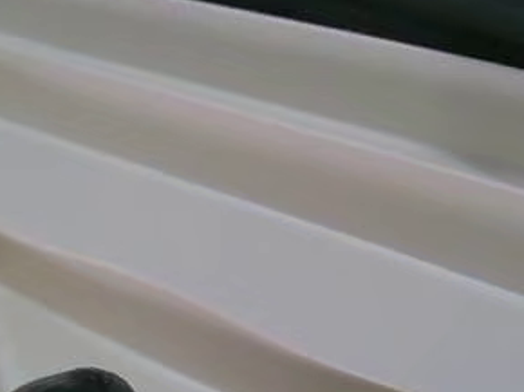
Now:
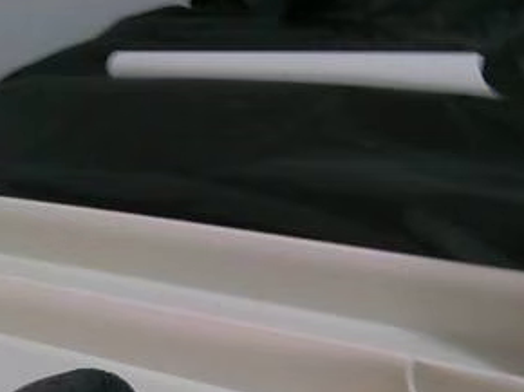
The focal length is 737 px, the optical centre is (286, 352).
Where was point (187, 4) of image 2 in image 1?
out of view
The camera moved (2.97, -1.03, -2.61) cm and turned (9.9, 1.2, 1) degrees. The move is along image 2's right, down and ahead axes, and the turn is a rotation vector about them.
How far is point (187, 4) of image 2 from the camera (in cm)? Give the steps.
Match in image 1: out of view, so can't triangulate
Depth ≈ 78.0 cm
